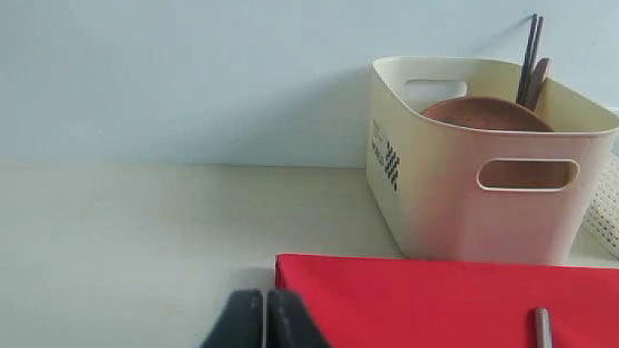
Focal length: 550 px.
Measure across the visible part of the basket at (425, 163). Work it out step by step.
Actual span ≈ 23.6 cm
Opposite edges: (368, 154), (601, 166)
Span in the image = √((601 − 368)² + (166 − 154)²) = 233 px
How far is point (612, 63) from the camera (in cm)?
64.7
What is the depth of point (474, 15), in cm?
62.0
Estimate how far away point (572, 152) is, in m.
0.434
